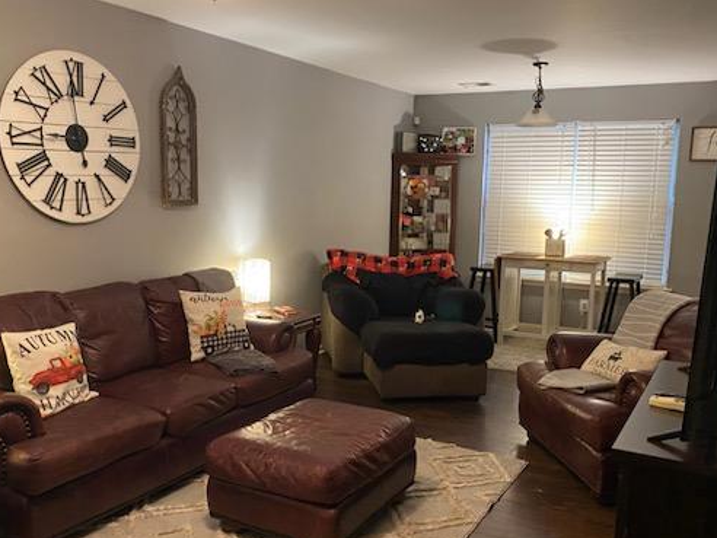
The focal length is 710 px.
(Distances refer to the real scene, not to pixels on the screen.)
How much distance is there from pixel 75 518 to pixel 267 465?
2.60 ft

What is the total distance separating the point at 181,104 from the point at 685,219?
14.7ft

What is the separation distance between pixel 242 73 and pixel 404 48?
1109 mm

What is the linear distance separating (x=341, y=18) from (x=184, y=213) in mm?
1519

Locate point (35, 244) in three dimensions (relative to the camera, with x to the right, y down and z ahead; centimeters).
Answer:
(-161, -12, 356)

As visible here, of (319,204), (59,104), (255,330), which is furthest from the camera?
(319,204)

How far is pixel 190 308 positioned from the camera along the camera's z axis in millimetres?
3943

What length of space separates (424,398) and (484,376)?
0.43 meters

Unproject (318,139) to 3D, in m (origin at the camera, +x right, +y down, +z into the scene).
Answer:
(-0.32, -1.05, 5.79)

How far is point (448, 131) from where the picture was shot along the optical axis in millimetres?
7203

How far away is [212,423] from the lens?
347 cm

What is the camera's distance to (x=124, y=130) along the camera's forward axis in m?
3.99

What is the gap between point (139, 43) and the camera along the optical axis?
4.06m

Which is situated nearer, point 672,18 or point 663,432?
point 663,432

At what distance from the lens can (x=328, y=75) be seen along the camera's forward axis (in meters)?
5.85

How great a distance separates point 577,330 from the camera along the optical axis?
6708mm

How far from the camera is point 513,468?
12.0ft

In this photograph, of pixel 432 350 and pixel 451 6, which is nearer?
pixel 451 6

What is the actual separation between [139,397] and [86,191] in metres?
1.20

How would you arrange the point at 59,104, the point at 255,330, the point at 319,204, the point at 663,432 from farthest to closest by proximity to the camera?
the point at 319,204 → the point at 255,330 → the point at 59,104 → the point at 663,432

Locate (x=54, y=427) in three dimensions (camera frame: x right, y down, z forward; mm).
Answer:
(-1212, 634, 2806)

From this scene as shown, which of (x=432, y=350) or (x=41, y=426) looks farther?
(x=432, y=350)

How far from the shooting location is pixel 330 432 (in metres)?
2.97
